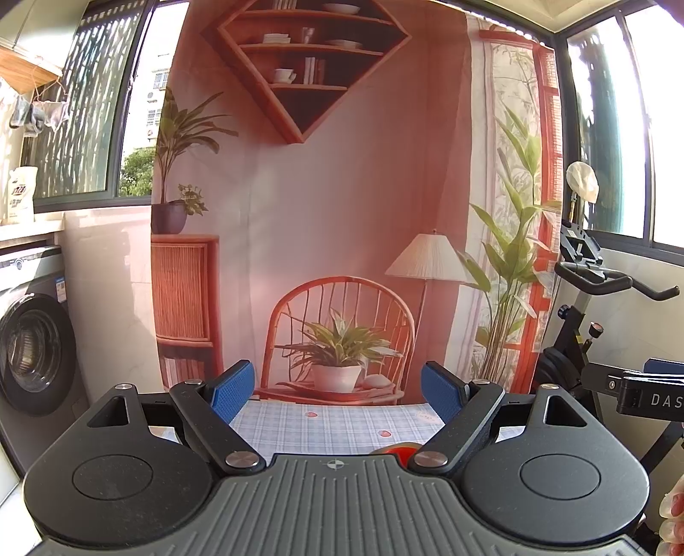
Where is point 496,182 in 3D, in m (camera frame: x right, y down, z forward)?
(0.430, -0.282, 0.747)

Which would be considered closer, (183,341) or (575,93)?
(183,341)

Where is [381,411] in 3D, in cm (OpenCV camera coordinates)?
(11.0, 29.5, 72.8)

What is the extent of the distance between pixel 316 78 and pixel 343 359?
71.0 cm

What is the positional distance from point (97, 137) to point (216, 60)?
971mm

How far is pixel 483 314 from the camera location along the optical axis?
836mm

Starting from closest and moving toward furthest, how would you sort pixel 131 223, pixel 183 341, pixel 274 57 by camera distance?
pixel 274 57, pixel 183 341, pixel 131 223

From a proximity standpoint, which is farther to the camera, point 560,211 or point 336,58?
point 560,211

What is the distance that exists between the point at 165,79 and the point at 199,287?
100.9 centimetres

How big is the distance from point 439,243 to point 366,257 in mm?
191

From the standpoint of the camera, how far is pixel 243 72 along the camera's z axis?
2.060ft

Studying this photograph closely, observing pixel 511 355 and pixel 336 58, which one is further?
pixel 511 355

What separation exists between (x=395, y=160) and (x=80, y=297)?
1.304 metres

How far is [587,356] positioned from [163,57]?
2.052 meters

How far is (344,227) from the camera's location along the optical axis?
0.742 meters

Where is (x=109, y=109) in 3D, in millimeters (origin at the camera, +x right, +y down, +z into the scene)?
(-1067, -842, 1051)

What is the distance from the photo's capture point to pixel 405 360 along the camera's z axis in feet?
2.782

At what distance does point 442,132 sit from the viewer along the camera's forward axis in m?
0.707

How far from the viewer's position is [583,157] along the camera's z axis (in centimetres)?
108.2

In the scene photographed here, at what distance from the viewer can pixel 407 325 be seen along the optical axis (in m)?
0.819

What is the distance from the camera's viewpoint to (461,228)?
768 millimetres

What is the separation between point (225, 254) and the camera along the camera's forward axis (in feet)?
2.389

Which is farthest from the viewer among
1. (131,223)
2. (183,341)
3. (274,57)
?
(131,223)
